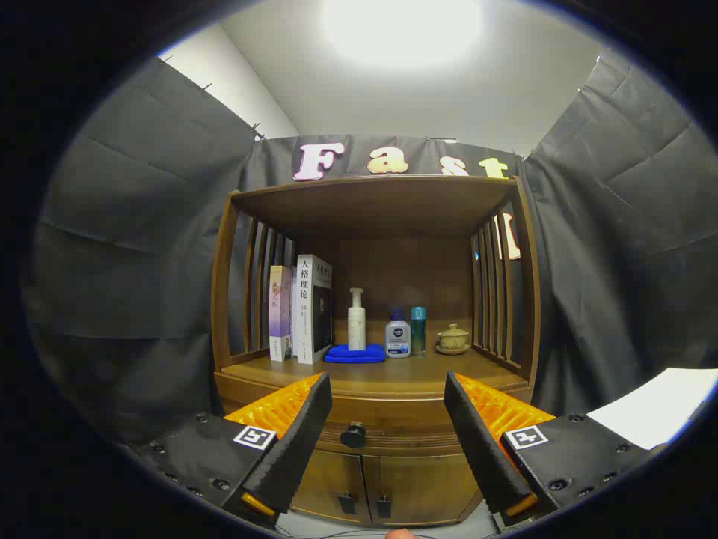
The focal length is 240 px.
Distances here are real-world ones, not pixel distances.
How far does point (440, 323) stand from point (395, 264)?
228 mm

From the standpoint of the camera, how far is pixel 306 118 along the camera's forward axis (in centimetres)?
246.0

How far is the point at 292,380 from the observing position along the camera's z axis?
1.207 feet

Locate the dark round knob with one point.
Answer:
[353,434]

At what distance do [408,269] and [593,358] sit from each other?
84.7cm

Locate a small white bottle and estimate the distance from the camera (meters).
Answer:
(399, 336), 0.545 meters

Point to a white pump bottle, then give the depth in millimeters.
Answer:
(357, 320), 574 millimeters

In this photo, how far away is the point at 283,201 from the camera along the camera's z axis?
47.4 cm

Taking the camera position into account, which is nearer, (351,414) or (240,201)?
(351,414)

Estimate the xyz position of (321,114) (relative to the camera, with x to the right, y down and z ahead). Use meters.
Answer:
(-0.540, -2.137, 2.382)

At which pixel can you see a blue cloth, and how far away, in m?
(354, 353), 0.506 m

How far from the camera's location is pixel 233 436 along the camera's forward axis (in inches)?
2.36

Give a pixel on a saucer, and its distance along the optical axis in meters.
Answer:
(452,351), 0.525 meters

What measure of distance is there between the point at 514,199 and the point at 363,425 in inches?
19.88

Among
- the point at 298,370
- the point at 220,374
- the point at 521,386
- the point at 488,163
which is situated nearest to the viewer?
the point at 521,386

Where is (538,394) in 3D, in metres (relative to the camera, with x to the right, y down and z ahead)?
(0.801, 0.663, 0.750)

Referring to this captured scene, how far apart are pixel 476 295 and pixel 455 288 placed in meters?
0.068

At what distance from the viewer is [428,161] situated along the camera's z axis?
1306 millimetres

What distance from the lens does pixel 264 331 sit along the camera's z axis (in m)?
0.532

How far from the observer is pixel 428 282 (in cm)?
66.5

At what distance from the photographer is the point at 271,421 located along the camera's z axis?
8.4 centimetres

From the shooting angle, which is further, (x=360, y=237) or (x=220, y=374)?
(x=360, y=237)
